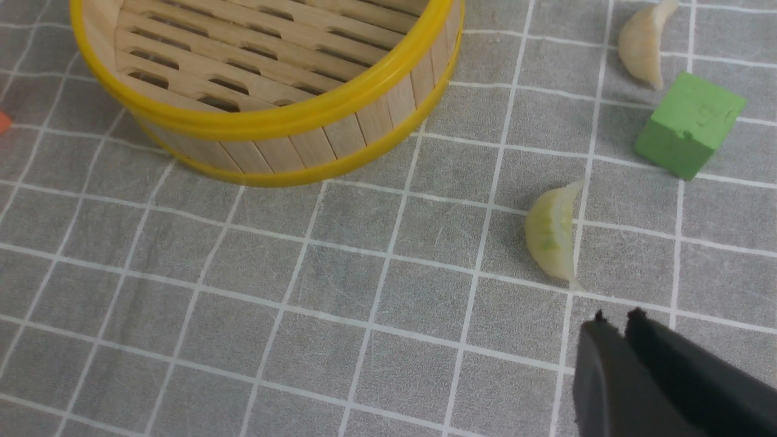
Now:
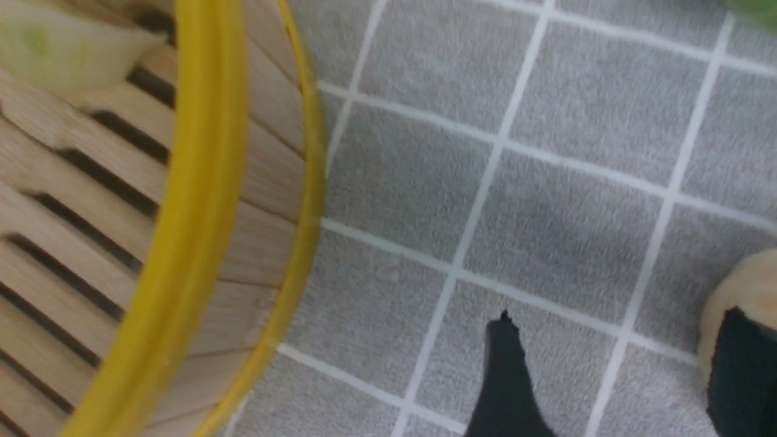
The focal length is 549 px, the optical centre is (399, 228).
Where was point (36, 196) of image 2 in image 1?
[335, 30]
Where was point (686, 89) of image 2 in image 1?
out of view
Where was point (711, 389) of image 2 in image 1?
on the gripper
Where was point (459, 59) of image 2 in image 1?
out of view
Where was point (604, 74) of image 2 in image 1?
out of view
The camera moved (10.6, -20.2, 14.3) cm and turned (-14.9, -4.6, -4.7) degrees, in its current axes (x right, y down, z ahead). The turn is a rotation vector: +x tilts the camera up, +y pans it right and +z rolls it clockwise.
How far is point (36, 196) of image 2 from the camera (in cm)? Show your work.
Same point in image 1: (335, 30)
Lens distortion: small
With the camera's turn undone = (335, 30) rotated by (14.9, 4.6, 4.7) degrees = (399, -154)
Disparity in x = 399 - 36 = 363 px
Pixels from centre = 399 - 399 = 0 px
Depth = (focal length * move right - pixels from centre * move ahead) / disparity = (549 * 10.6 - 0 * 14.3) / 363 = (5819.4 - 0) / 363 = 5819.4 / 363 = 16.0 cm
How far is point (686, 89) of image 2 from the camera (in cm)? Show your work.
Same point in image 1: out of view, so can't triangulate
Estimated depth: about 15.2 cm
